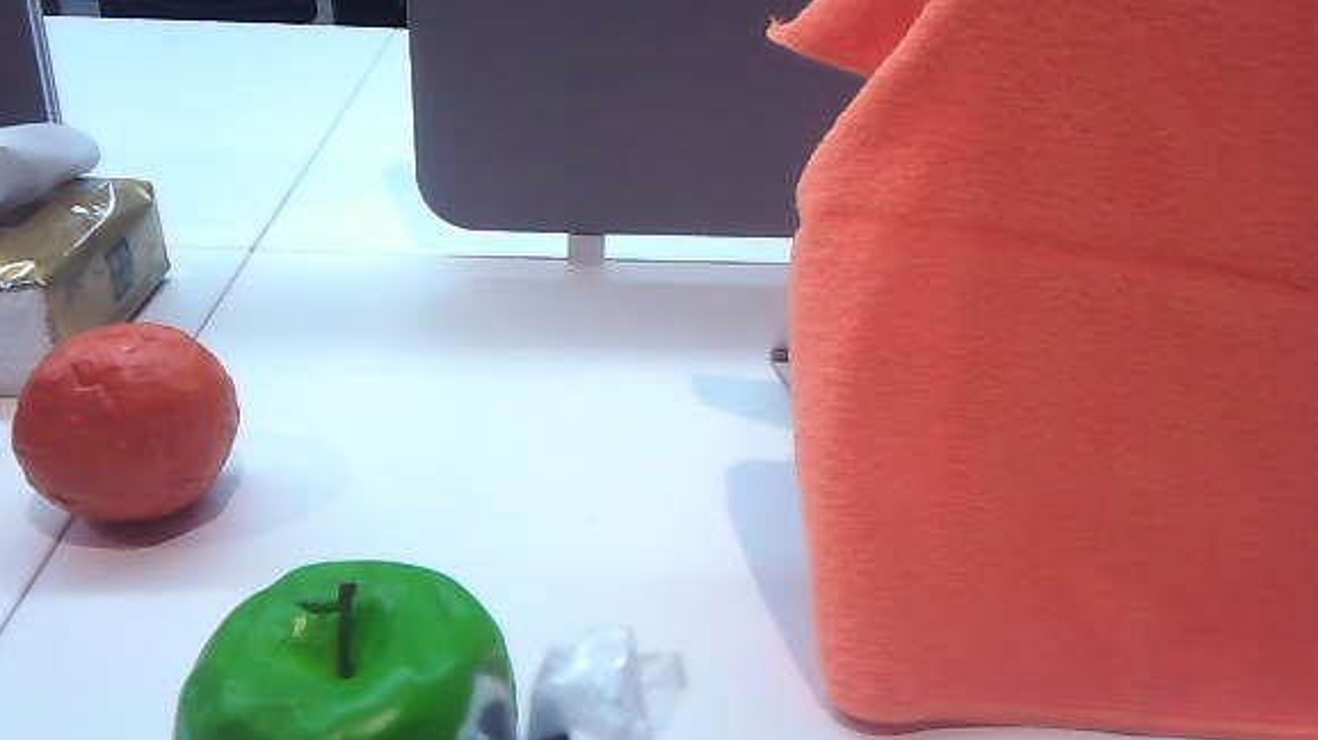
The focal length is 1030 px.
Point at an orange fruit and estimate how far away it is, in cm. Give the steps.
Pixel: (126, 423)
Opposite edges: (73, 515), (180, 329)
Size in the image = sqrt((180 - 73)^2 + (515 - 329)^2) = 215 px
Actual size ≈ 7.4 cm
Depth = focal length * actual size / size in the image = 1030 * 7.4 / 215 = 35.5 cm
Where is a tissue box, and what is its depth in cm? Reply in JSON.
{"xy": [19, 247], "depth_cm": 46.3}
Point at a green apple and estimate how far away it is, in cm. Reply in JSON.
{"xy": [341, 713], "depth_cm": 22.4}
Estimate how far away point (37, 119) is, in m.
0.575
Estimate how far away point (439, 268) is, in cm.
61.9
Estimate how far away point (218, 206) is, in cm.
69.2
